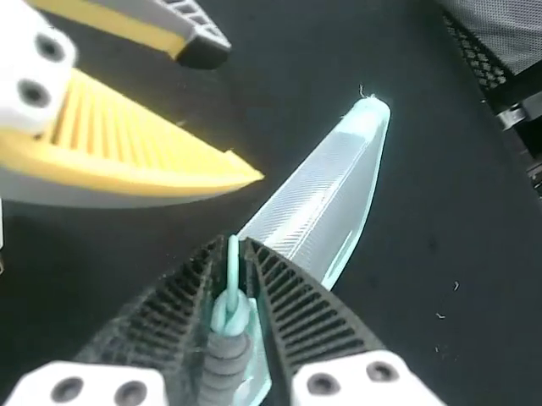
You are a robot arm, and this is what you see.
quick check: the spot at pixel (454, 359) or the spot at pixel (407, 74) closer to cam?
Answer:
The spot at pixel (454, 359)
Can you see whether the spot at pixel (102, 266) or the spot at pixel (379, 35) is farther from the camera?
Answer:
The spot at pixel (379, 35)
What's the distance to the spot at pixel (515, 319) from the camera position?
Answer:
14.2 inches
Work out how far the spot at pixel (363, 316) is from the camera's viewpoint.
Answer:
12.3 inches
